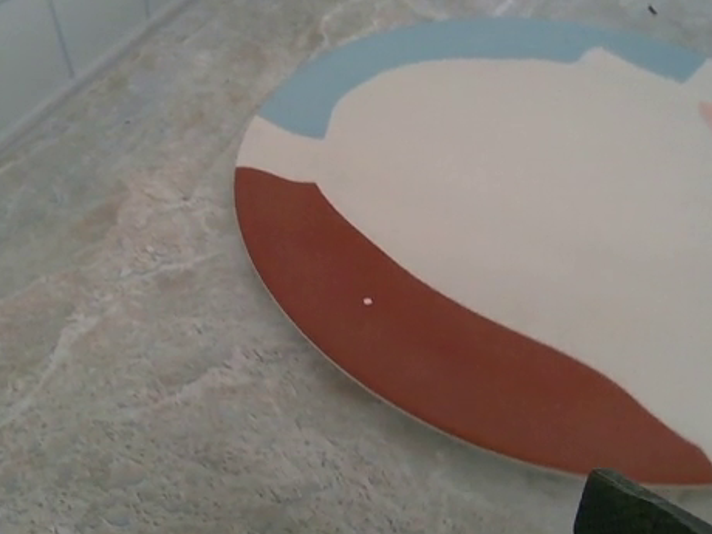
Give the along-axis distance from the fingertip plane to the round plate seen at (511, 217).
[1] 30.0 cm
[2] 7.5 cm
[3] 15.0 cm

[3]

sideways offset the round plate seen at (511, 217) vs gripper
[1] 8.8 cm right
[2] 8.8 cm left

[1]

